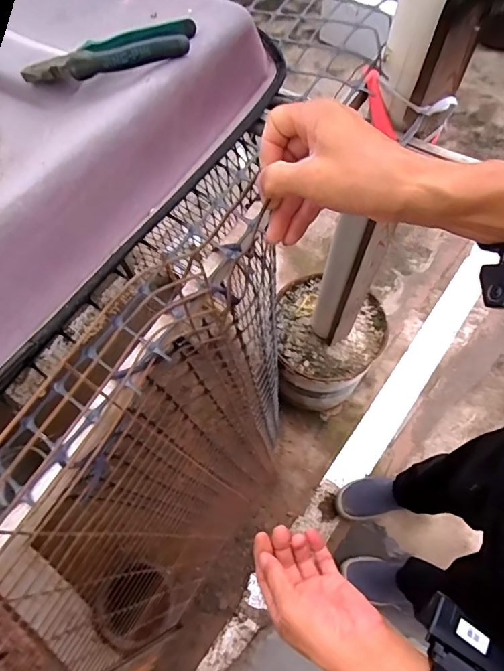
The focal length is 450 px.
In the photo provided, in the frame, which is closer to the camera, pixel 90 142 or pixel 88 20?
pixel 90 142

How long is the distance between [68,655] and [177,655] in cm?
31.2

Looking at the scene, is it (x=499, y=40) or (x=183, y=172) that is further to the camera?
(x=499, y=40)

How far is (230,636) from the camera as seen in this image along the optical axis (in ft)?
3.734

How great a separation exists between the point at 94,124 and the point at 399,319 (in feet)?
4.028

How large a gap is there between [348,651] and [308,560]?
0.110m

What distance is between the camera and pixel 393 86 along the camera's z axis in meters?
0.483

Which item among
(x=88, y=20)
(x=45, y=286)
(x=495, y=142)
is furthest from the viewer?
(x=495, y=142)

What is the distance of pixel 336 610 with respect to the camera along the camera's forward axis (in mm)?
368

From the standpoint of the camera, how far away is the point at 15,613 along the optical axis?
92.0 centimetres

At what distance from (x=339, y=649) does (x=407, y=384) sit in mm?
1123

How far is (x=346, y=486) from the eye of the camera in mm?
1255

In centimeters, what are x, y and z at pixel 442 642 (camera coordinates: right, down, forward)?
(14.5, 23.3, 34.1)

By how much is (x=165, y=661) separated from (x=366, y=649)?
101.0 centimetres

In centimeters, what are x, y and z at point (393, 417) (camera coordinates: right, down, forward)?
(42.6, 24.7, 134.8)

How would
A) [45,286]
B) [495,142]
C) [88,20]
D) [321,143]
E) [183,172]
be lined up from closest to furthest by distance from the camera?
[321,143] → [45,286] → [183,172] → [88,20] → [495,142]

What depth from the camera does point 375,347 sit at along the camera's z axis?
3.560ft

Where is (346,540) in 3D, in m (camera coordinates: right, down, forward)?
(0.253, 0.548, 1.197)

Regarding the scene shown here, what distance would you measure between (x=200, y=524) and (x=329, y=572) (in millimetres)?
705

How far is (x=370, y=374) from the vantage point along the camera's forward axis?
138.6 centimetres

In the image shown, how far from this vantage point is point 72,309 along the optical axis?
0.371 m

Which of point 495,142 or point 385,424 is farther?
point 495,142

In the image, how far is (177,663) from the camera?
1.119 m
